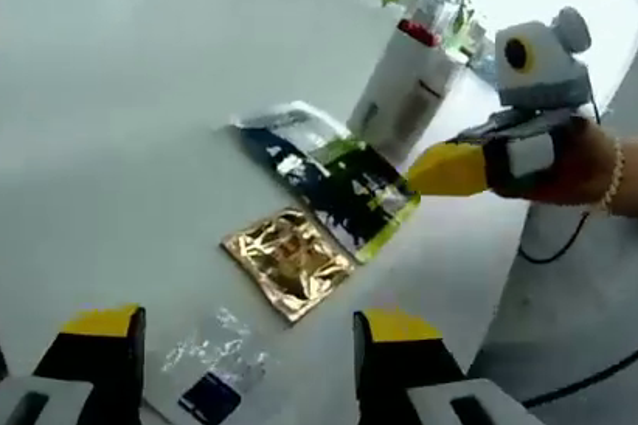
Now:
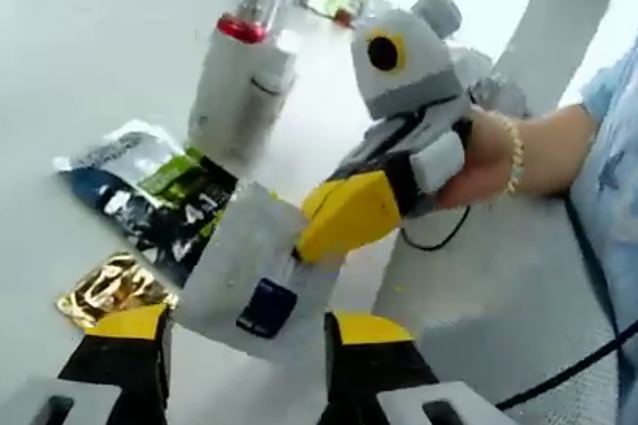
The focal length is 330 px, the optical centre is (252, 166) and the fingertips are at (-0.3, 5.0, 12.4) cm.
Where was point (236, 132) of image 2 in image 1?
[397, 128]
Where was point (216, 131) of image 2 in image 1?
[381, 122]
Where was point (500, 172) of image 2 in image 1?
[600, 182]
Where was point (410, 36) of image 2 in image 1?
[539, 44]
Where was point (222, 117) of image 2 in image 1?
[389, 110]
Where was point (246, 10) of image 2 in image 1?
[425, 15]
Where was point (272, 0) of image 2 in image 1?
[441, 14]
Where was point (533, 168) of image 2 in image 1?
[632, 185]
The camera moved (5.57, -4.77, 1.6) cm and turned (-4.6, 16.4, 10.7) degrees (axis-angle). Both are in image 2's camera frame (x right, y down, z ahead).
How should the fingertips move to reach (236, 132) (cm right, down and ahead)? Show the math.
Match in image 1: (397, 128)
Lens distortion: too large to triangulate
Estimated depth ≈ 29.9 cm
Right of the camera = (x - centre x) × depth / focal length = (236 - 252) × 29.9 / 330 = -1.4 cm
Down from the camera = (y - centre y) × depth / focal length = (132 - 166) × 29.9 / 330 = -3.1 cm
Offset = (right, down, depth) - fingertips = (-1.4, -3.1, 29.9) - (-0.3, 5.0, 12.4) = (-1.1, -8.1, 17.5) cm
Between the fingers? no
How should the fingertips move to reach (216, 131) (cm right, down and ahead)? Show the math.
Match in image 1: (381, 122)
Lens distortion: too large to triangulate
Estimated depth ≈ 29.6 cm
Right of the camera = (x - centre x) × depth / focal length = (216 - 252) × 29.6 / 330 = -3.2 cm
Down from the camera = (y - centre y) × depth / focal length = (131 - 166) × 29.6 / 330 = -3.1 cm
Offset = (right, down, depth) - fingertips = (-3.2, -3.1, 29.6) - (-0.3, 5.0, 12.4) = (-2.9, -8.1, 17.2) cm
Between the fingers? no
